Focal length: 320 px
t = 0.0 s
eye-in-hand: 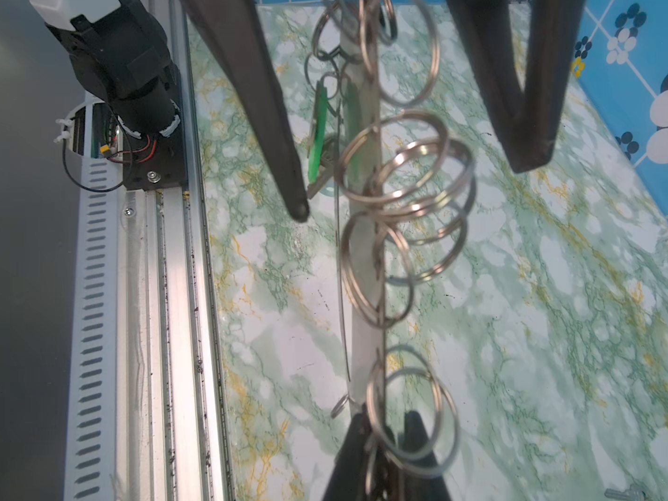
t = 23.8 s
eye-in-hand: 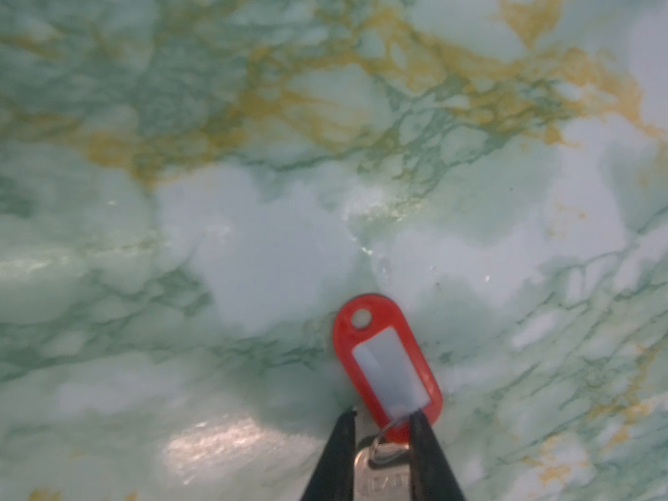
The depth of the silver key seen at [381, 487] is ten centimetres.
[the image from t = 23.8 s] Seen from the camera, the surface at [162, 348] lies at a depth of nine centimetres.
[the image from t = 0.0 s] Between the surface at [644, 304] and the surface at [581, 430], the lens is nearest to the surface at [581, 430].
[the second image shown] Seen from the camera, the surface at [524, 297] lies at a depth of nine centimetres.
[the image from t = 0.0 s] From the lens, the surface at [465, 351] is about thirty-seven centimetres away.
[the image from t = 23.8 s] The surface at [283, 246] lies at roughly eight centimetres from the camera.
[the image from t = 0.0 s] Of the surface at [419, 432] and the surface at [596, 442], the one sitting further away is the surface at [596, 442].
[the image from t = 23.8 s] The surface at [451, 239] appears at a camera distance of nine centimetres.
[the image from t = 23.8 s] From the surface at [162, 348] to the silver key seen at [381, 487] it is seven centimetres.
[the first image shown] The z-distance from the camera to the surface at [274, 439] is thirty-three centimetres.
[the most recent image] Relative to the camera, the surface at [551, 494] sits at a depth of eleven centimetres.
